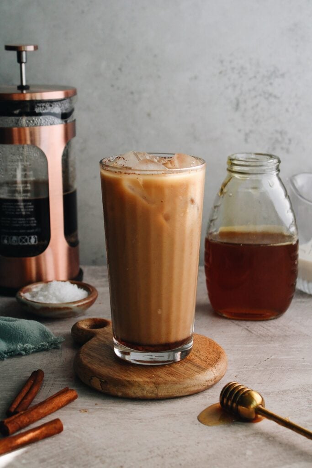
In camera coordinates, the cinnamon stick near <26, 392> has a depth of 626 mm.
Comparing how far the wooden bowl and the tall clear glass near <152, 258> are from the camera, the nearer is the tall clear glass.
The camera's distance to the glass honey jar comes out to 760 mm.
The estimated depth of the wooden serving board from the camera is 632 mm.
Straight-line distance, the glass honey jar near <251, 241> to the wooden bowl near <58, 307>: 175 mm.
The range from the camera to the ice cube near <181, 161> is 637 mm.
